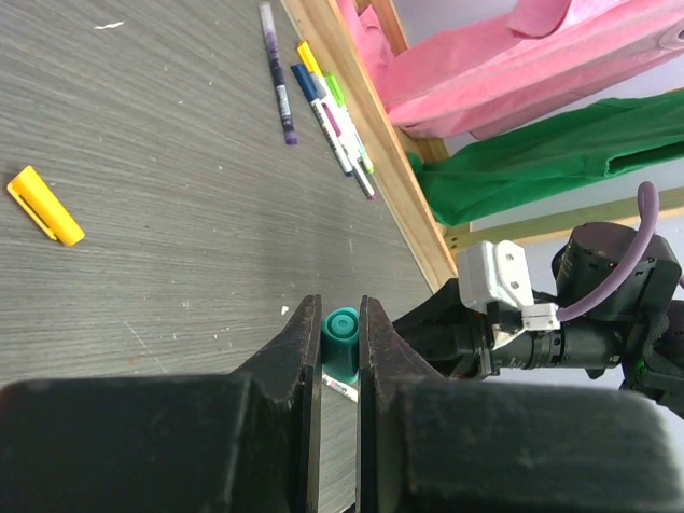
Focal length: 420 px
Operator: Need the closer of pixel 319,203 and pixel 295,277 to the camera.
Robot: pixel 295,277
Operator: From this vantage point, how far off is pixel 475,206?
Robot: 61 cm
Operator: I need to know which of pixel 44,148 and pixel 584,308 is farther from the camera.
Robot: pixel 584,308
